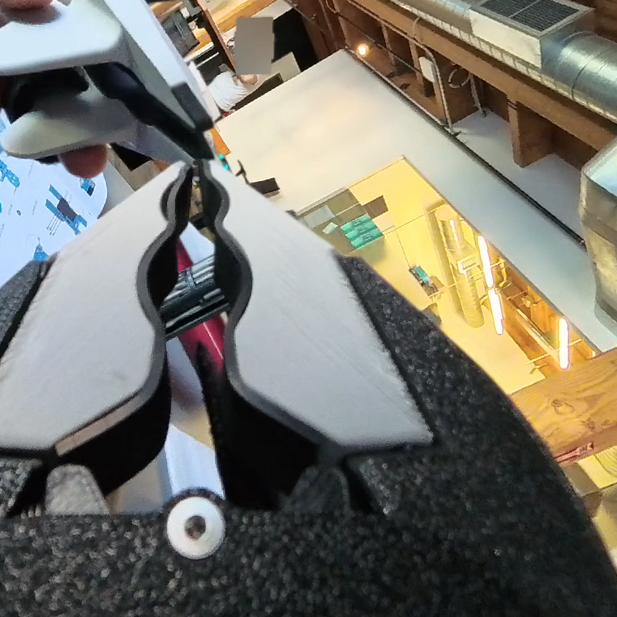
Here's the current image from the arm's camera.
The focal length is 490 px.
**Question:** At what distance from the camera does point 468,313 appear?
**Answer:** 4.95 meters

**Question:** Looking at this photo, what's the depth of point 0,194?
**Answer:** 0.34 meters

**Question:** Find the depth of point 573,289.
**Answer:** 4.53 meters

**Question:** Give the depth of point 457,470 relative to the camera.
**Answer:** 0.07 meters

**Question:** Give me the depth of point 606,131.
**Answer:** 3.36 meters

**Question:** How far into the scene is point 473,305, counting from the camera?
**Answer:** 4.98 meters

